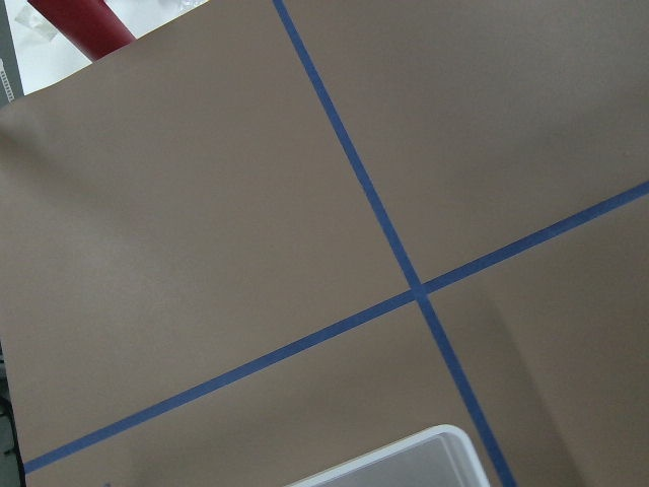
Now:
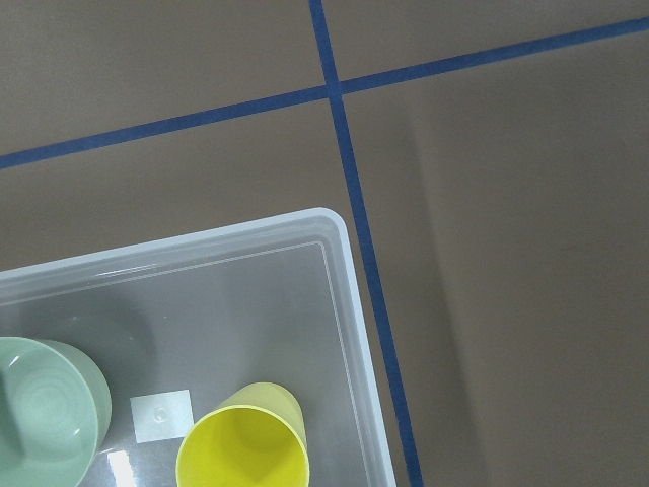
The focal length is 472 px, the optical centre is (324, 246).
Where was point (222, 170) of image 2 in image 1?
[337, 383]
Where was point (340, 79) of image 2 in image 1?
[422, 282]
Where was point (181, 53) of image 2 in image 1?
[285, 289]
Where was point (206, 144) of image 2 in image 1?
[319, 362]
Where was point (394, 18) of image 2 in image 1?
[456, 221]
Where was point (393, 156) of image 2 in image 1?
[488, 340]
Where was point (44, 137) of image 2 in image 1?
[185, 383]
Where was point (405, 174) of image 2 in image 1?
[504, 354]
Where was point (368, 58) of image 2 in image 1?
[442, 259]
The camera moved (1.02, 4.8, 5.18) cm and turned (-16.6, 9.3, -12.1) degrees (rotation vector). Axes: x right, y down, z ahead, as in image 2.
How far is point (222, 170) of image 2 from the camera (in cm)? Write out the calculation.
Same point in image 1: (337, 383)
Lens distortion: small
Without the rotation = (337, 383) rotated by (16.6, -9.3, 12.1) degrees = (247, 236)
Shift in y = 236 - 170 = 66 px
Pixels from centre = 236 - 246 = -10 px
Depth = (focal length * move down - pixels from centre * move ahead) / shift = (472 * 4.8 - (-10) * 5.18) / 66 = (2265.6 - (-51.8)) / 66 = 2317.4 / 66 = 35.1 cm
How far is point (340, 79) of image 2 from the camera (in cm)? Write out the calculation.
Same point in image 1: (422, 282)
Lens distortion: small
Without the rotation = (422, 282) rotated by (16.6, -9.3, 12.1) degrees = (350, 157)
Shift in y = 157 - 79 = 78 px
Pixels from centre = 157 - 246 = -89 px
Depth = (focal length * move down - pixels from centre * move ahead) / shift = (472 * 4.8 - (-89) * 5.18) / 78 = (2265.6 - (-461.02)) / 78 = 2726.62 / 78 = 35.0 cm
